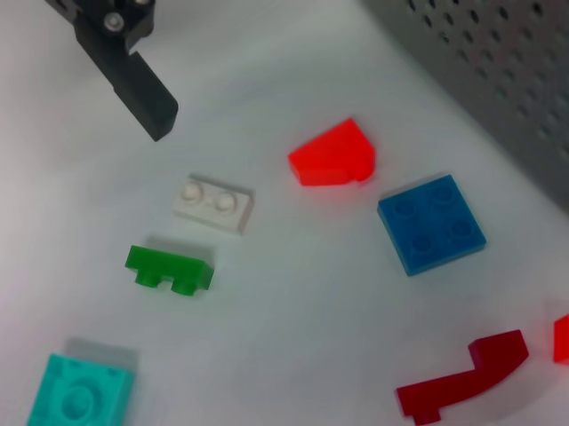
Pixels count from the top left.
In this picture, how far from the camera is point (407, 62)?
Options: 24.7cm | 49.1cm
24.7cm
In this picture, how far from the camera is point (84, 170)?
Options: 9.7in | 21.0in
9.7in
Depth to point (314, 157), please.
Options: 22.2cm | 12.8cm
22.2cm
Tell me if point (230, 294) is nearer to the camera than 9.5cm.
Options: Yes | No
No
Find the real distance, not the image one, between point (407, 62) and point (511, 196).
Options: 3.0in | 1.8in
3.0in
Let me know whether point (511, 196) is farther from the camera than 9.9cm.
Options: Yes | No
Yes
